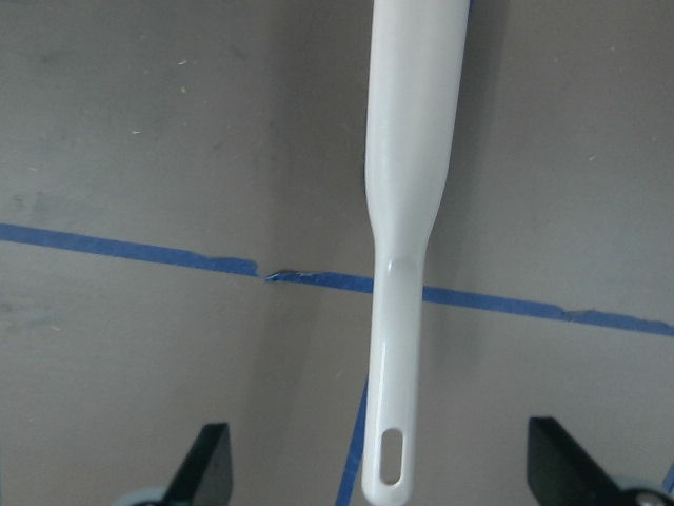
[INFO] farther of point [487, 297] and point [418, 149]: Point [487, 297]
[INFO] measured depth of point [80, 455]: 32 cm
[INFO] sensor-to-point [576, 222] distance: 29 cm
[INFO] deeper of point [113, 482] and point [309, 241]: Point [113, 482]
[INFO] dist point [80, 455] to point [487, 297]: 29 cm
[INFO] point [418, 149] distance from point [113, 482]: 30 cm
